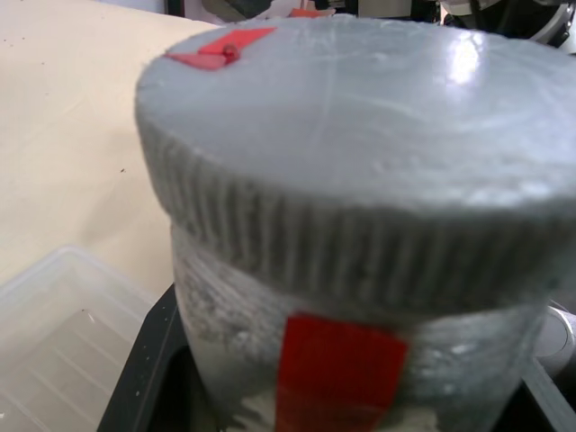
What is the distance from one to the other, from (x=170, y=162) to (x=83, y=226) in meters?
0.266

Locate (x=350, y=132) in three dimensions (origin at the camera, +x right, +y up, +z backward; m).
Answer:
(0.009, 0.012, -0.050)

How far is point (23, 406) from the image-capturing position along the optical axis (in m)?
0.179

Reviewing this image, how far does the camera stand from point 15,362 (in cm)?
19.5

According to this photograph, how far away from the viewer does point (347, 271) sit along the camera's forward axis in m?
0.048

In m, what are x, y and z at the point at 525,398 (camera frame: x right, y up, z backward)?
(0.042, -0.032, -0.062)

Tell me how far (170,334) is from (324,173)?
42 mm

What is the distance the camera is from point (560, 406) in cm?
6.0

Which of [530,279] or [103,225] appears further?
[103,225]

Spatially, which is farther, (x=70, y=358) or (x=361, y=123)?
(x=70, y=358)

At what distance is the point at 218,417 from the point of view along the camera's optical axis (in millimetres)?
66

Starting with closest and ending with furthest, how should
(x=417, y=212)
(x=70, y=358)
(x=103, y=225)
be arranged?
1. (x=417, y=212)
2. (x=70, y=358)
3. (x=103, y=225)

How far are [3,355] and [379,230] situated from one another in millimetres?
242

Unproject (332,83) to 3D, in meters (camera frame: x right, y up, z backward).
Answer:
(0.008, 0.023, -0.060)

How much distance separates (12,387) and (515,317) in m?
0.236

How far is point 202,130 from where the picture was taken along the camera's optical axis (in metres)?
0.052

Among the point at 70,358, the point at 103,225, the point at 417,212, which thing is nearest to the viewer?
the point at 417,212

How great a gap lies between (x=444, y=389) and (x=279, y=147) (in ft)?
0.151

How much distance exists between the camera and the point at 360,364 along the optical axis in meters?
0.054

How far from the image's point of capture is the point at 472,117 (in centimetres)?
5.5

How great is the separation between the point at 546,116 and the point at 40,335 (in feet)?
0.842

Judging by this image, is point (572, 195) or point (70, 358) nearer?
point (572, 195)

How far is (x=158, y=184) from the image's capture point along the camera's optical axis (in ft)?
0.195
